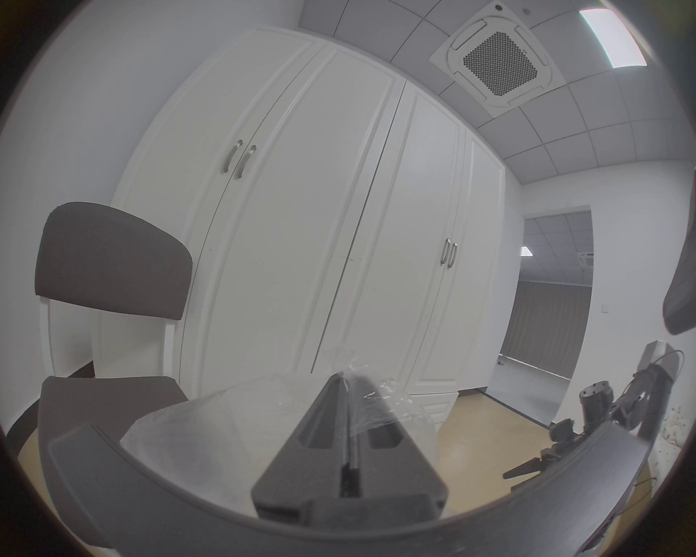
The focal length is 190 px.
[INFO] camera range to point (394, 120): 583 mm
[INFO] camera range to point (373, 342): 615 mm
[INFO] camera range to point (264, 218): 475 mm
[INFO] camera range to point (504, 255): 1765 mm
